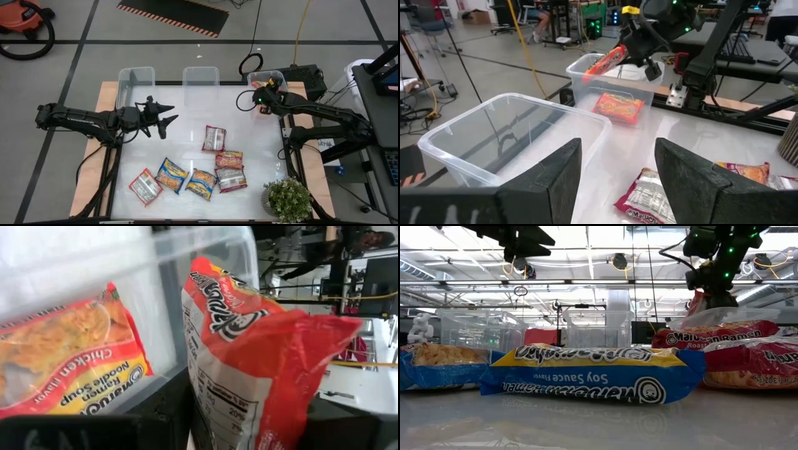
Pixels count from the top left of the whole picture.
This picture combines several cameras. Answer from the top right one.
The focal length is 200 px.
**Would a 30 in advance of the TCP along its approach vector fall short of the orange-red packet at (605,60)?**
nope

